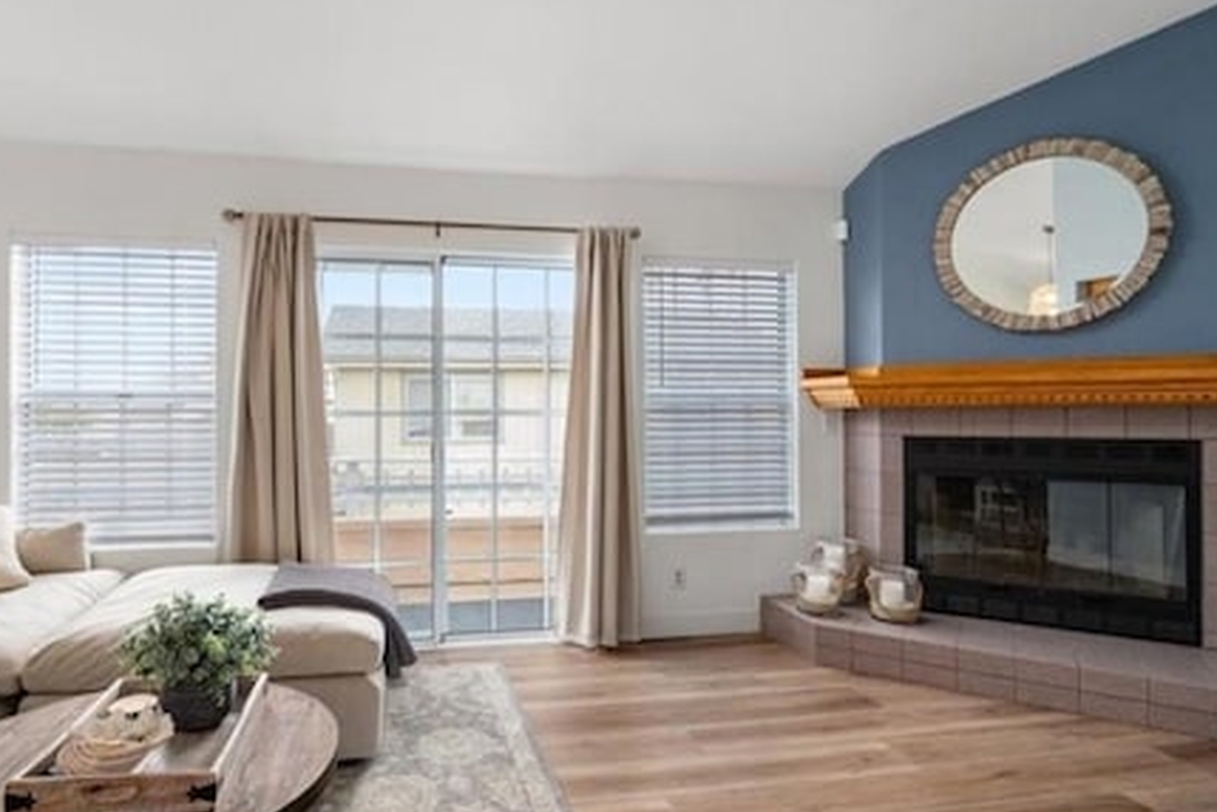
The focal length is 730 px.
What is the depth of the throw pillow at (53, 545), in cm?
316.2
